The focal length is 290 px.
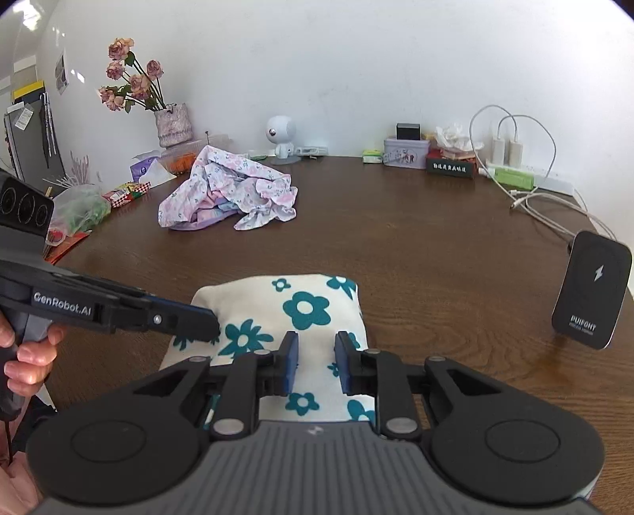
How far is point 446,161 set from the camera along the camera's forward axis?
55.5 cm

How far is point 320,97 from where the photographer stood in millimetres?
706

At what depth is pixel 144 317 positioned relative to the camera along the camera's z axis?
14.2 cm

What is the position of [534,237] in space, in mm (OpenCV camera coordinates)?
(311, -45, 337)

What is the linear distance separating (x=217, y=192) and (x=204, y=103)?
2.113ft

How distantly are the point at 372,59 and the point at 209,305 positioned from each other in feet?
2.275

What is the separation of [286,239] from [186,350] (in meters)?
0.244

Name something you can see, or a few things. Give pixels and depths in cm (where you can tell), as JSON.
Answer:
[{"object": "black charger stand", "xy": [592, 289]}, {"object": "cloth", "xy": [305, 309], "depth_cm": 18.5}]

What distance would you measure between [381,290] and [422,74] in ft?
1.876

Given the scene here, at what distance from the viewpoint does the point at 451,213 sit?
0.418 m

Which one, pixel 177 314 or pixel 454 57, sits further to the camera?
pixel 454 57

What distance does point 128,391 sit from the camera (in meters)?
0.061

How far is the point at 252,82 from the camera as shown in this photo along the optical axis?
0.768 m

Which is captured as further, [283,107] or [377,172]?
[283,107]

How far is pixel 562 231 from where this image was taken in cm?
34.0

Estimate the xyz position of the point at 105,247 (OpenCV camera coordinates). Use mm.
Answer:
(-425, -45, 485)

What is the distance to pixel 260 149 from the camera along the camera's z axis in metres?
0.897

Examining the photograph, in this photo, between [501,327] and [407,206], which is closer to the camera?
[501,327]
